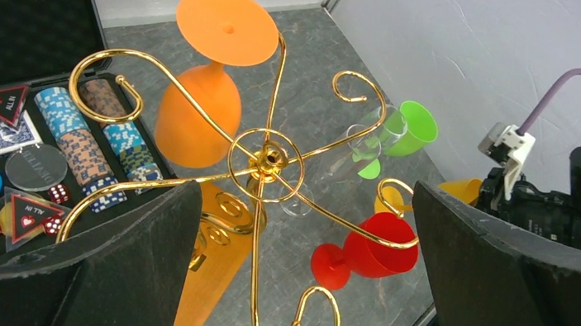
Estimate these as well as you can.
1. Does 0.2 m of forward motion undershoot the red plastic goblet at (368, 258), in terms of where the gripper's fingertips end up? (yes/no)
No
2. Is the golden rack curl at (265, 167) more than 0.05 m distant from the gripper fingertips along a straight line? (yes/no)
Yes
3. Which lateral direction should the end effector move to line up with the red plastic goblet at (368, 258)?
right
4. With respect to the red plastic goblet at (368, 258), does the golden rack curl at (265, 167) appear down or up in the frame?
up
